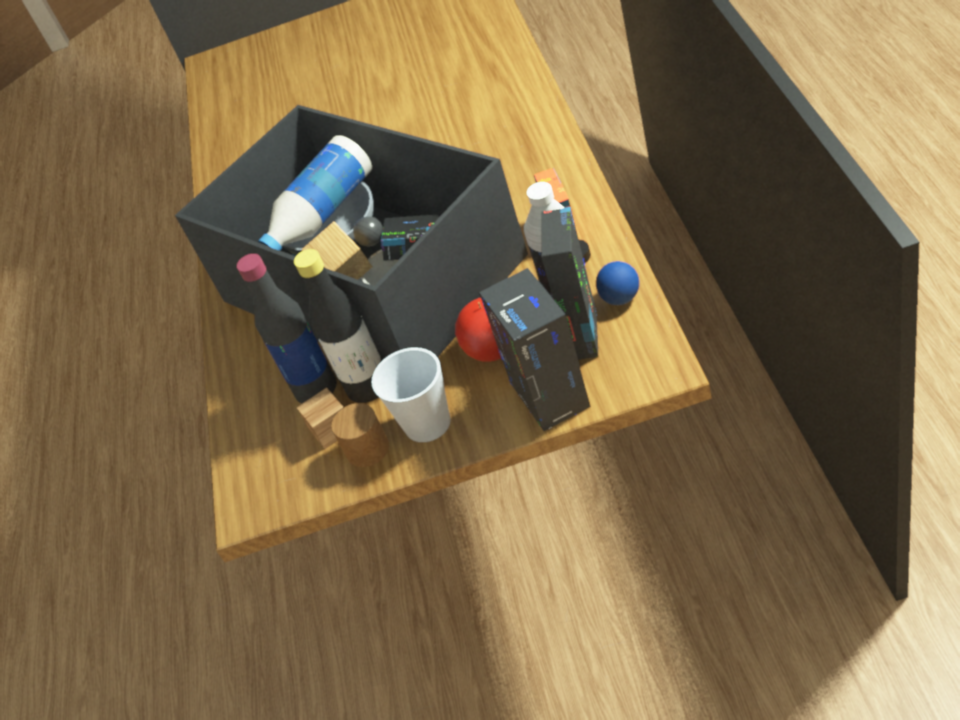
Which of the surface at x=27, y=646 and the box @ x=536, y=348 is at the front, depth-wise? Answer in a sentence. Comparing how far the surface at x=27, y=646 and the box @ x=536, y=348 are from the camera, the nearer is the box @ x=536, y=348.
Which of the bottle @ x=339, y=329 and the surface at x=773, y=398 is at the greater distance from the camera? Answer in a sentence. Between the surface at x=773, y=398 and the bottle @ x=339, y=329, the one that lies farther from the camera is the surface at x=773, y=398.
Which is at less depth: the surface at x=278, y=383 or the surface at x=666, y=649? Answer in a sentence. Of the two, the surface at x=278, y=383 and the surface at x=666, y=649, the one nearest the camera is the surface at x=278, y=383.
